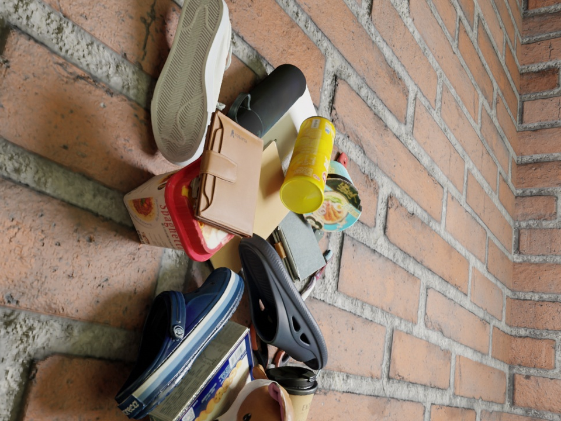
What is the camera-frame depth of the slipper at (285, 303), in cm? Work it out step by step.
Edge pixels: (242, 238), (317, 370)
Physical size across the view ≈ 24.3 cm
Size in the image = √((317 − 242)² + (370 − 238)²) = 152 px
Focal length ≈ 540 px
Depth = focal length × physical size ÷ size in the image = 540 × 24.3 ÷ 152 = 86.3 cm
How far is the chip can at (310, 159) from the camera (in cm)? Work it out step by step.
Edge pixels: (326, 118), (295, 213)
Physical size across the view ≈ 17.3 cm
Size in the image = √((326 − 295)² + (213 − 118)²) = 100 px
Depth = focal length × physical size ÷ size in the image = 540 × 17.3 ÷ 100 = 93.4 cm
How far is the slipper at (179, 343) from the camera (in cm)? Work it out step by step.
Edge pixels: (229, 269), (119, 409)
Physical size across the view ≈ 23.5 cm
Size in the image = √((229 − 119)² + (409 − 269)²) = 178 px
Depth = focal length × physical size ÷ size in the image = 540 × 23.5 ÷ 178 = 71.3 cm
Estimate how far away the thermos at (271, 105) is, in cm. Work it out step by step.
Edge pixels: (240, 125), (298, 68)
Physical size across the view ≈ 13.2 cm
Size in the image = √((298 − 240)² + (125 − 68)²) = 81 px
Depth = focal length × physical size ÷ size in the image = 540 × 13.2 ÷ 81 = 88.0 cm
